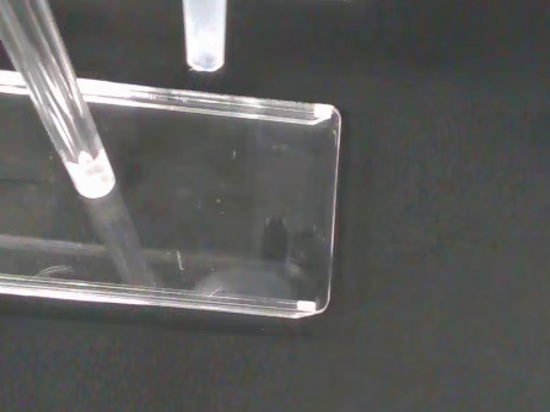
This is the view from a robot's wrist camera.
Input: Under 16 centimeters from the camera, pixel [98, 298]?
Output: No.
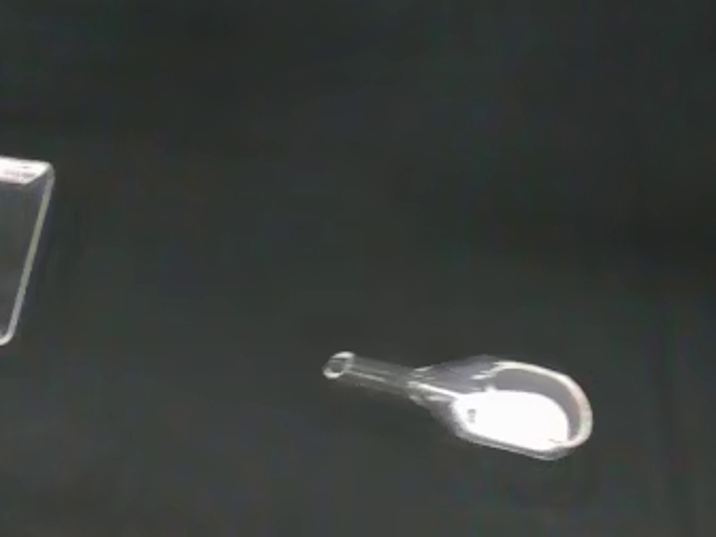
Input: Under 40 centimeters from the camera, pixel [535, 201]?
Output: No.
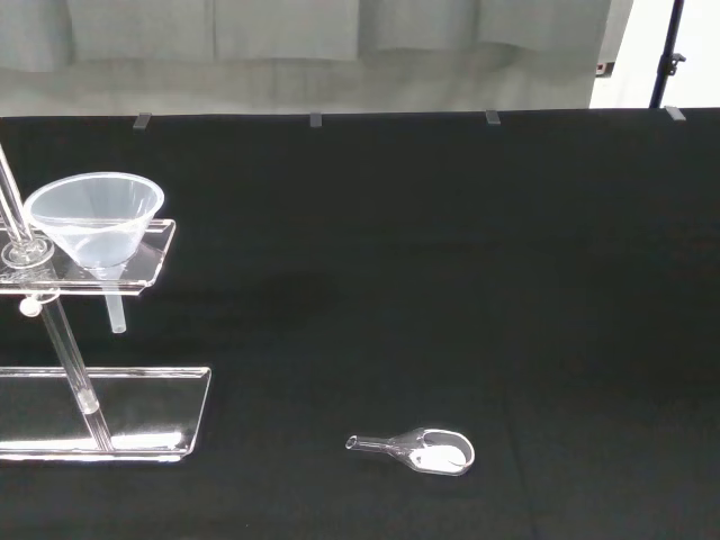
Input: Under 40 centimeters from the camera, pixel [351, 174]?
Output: No.
